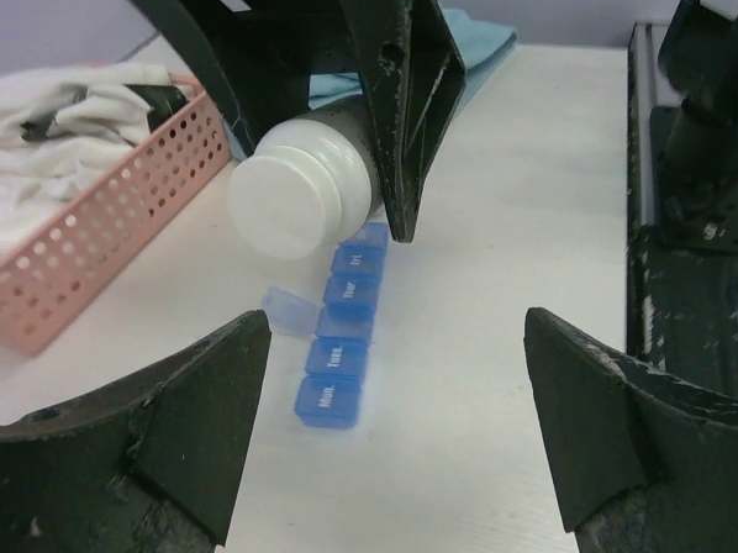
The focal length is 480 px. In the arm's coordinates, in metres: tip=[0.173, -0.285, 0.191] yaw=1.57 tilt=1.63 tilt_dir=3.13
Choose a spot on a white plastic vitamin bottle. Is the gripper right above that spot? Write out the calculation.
White plastic vitamin bottle: pixel (302, 194)
Spot straight below the gripper: (446, 494)
Offset right in the image ≈ -0.026 m
Offset up in the image ≈ 0.033 m
Image right, in the arm's axes = (cos(yaw), sin(yaw)) = (cos(1.57), sin(1.57)) = (0.001, 1.000)
Image up, in the arm's axes = (-sin(yaw), cos(yaw)) = (-1.000, 0.001)
Move = offset right × image right + offset up × image up = -0.026 × (0.001, 1.000) + 0.033 × (-1.000, 0.001) = (-0.033, -0.026) m
New position = tip + move = (0.173, -0.285) + (-0.033, -0.026) = (0.140, -0.311) m
Distance to move = √((-0.033)² + (-0.026)²) = 0.042 m
Lined up (within 0.02 m)? 0.042 ≥ 0.02, so no
